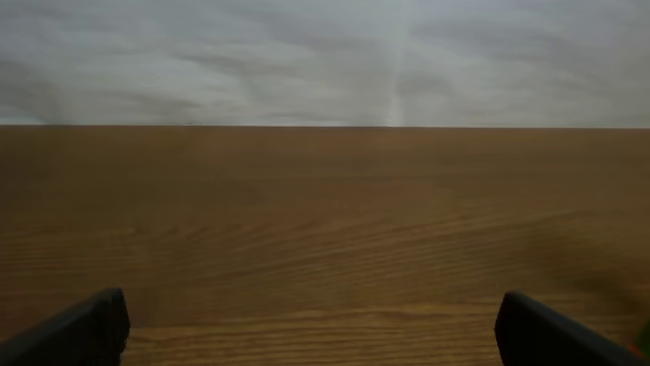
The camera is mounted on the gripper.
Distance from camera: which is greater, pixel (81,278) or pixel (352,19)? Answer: pixel (352,19)
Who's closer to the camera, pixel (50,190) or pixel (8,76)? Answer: pixel (50,190)
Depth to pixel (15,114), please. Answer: approx. 545 millimetres
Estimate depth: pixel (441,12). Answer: approx. 594 millimetres
